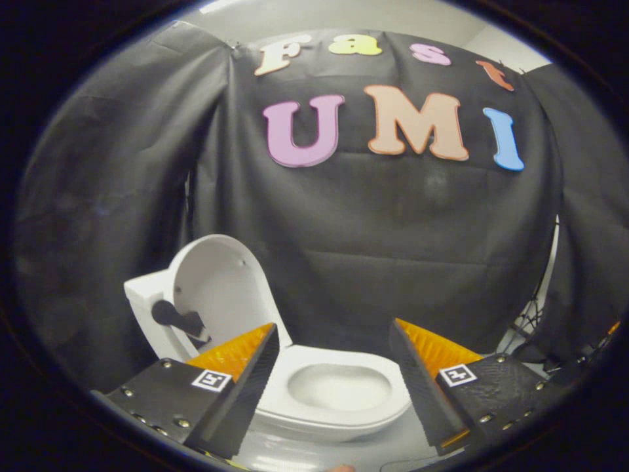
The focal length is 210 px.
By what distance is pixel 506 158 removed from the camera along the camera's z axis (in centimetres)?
48.6

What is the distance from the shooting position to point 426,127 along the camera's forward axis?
0.552m

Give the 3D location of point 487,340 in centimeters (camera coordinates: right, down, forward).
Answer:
(74.8, 52.6, 60.0)

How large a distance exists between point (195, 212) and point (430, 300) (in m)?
0.979

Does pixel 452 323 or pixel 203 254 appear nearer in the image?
pixel 203 254

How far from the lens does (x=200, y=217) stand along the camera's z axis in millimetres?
782

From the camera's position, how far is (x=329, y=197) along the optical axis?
70.6 centimetres

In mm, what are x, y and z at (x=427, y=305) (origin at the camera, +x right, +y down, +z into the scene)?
(394, 279, 644)

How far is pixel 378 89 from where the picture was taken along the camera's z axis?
0.554 meters

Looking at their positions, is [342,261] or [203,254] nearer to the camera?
[203,254]

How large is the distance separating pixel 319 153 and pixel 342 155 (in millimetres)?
79

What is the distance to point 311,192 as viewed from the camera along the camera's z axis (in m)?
0.723

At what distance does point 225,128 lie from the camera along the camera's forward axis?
29.73 inches

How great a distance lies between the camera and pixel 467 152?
537 mm

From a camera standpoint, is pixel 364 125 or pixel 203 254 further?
pixel 364 125

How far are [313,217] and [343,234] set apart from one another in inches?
4.80

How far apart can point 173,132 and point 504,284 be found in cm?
143.1
